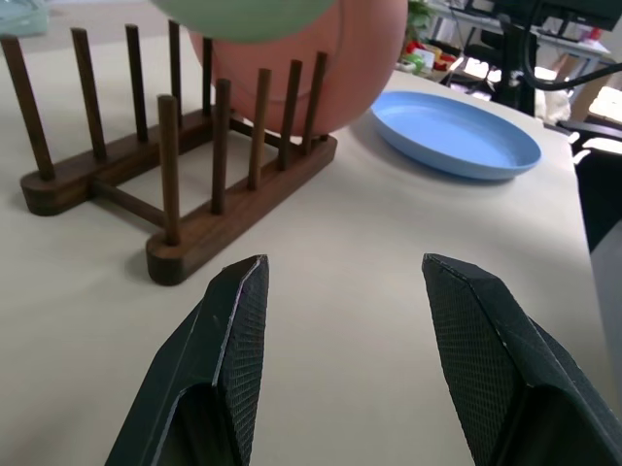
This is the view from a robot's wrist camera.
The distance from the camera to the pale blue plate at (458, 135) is 48.0cm.
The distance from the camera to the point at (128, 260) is 21.7cm.
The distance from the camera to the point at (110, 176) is 25.8cm.
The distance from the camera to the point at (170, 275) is 20.4cm.
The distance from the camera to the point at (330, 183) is 32.9cm.
